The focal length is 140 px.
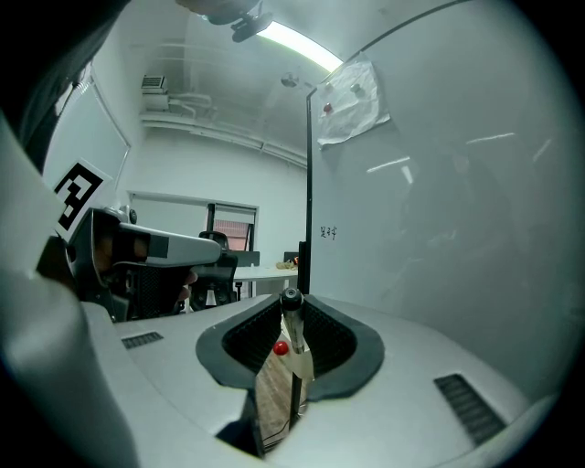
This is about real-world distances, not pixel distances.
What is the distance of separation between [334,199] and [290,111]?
2.62 meters

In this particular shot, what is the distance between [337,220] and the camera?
289 millimetres

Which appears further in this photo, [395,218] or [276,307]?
[395,218]

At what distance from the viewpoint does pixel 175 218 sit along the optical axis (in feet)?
6.08

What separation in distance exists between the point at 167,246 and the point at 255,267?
2.23 m

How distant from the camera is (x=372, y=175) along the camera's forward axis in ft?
0.73

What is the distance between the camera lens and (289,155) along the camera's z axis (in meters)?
2.52

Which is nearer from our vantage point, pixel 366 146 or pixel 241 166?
pixel 366 146

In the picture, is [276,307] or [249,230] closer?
[276,307]

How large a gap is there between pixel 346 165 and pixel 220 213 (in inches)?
95.91

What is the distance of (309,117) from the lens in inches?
15.76

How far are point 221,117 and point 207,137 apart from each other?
0.47m

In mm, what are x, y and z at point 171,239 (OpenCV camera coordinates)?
(-101, 7, 94)

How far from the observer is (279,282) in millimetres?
2348

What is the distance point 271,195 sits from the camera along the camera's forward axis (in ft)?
8.48

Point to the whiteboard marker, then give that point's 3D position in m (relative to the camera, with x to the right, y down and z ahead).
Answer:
(292, 316), at (0.000, 0.066, 0.097)

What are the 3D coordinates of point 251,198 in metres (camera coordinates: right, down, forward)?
(-0.726, -0.587, 2.408)

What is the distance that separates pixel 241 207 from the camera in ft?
7.98
